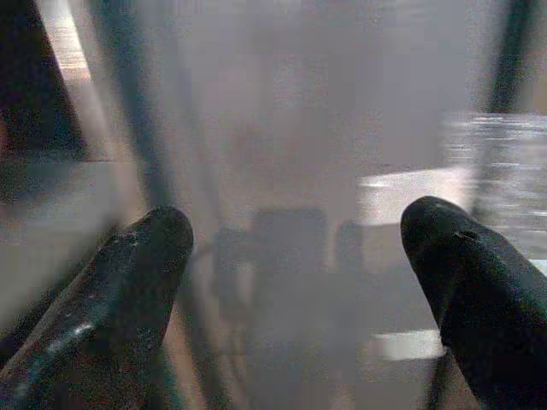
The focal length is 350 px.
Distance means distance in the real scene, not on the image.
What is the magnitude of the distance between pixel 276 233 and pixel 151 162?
0.088 meters

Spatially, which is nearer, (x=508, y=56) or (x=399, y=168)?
(x=508, y=56)

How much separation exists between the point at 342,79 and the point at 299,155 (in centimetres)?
4.6

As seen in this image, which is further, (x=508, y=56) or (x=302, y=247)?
(x=302, y=247)

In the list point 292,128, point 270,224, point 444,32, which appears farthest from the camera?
point 270,224

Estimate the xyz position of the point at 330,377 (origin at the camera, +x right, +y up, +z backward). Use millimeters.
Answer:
(49, -154, -310)

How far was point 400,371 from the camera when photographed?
11.41 inches

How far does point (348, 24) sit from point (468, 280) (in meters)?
0.129

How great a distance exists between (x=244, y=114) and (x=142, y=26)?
0.063 meters

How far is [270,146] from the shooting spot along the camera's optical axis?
19.3cm

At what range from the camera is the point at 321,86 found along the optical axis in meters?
0.172

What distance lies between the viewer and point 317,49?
16.2 cm

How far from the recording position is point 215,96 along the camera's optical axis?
18.1cm

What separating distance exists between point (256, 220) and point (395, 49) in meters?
0.124

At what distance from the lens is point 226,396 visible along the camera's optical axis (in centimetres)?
34.8

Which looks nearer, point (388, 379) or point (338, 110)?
point (338, 110)

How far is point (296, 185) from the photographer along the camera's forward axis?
20.5cm

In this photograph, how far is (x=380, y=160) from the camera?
0.616ft

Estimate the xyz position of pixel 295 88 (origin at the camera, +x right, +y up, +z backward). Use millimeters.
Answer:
(10, 58, -174)

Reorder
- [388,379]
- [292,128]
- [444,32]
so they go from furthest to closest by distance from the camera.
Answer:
[388,379] > [292,128] > [444,32]

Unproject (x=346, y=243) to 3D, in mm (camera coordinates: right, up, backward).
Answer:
(46, -24, -224)

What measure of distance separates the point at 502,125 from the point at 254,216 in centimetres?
14.2

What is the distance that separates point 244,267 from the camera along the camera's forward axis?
0.816 ft
